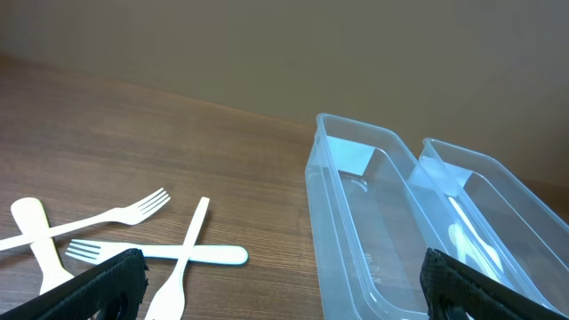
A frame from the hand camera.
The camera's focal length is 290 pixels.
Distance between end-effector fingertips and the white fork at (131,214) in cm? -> Roughly 26.4 cm
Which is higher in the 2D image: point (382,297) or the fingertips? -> The fingertips
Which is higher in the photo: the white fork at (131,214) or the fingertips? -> The white fork at (131,214)
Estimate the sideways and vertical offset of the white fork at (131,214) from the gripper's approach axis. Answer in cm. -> Left 16.2 cm, then down 11.2 cm
